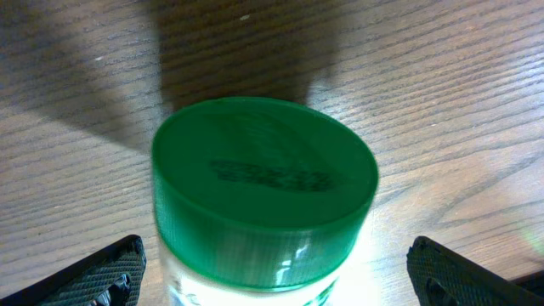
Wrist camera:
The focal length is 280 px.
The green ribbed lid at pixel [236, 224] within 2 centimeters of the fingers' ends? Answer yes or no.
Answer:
No.
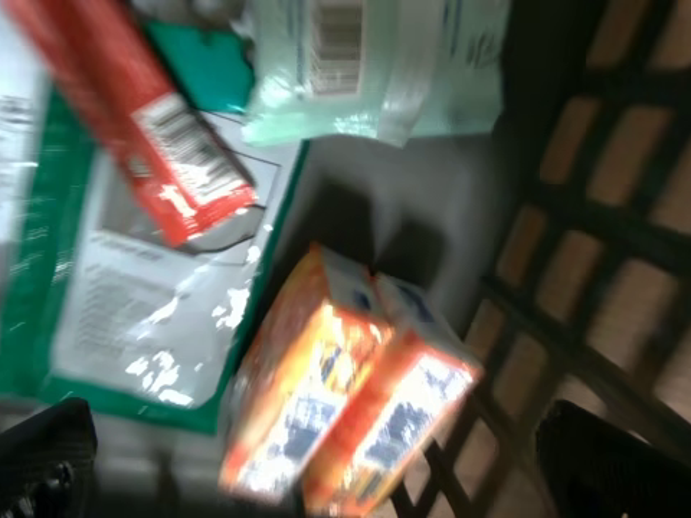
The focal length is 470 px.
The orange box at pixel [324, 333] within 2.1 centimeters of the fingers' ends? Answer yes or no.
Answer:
No.
